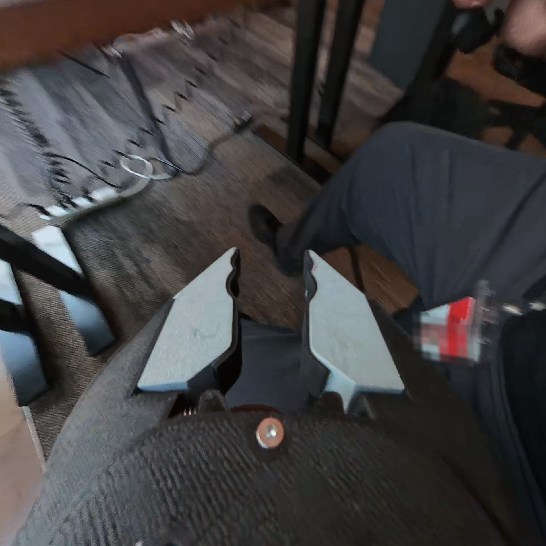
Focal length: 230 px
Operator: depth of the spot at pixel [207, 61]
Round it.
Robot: Roughly 60 inches.
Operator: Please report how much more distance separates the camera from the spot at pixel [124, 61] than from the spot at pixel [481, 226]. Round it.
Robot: Roughly 49 inches.
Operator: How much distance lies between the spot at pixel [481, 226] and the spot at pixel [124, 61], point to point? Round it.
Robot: Roughly 84 inches.
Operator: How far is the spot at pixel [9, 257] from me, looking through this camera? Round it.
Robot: Roughly 22 inches.
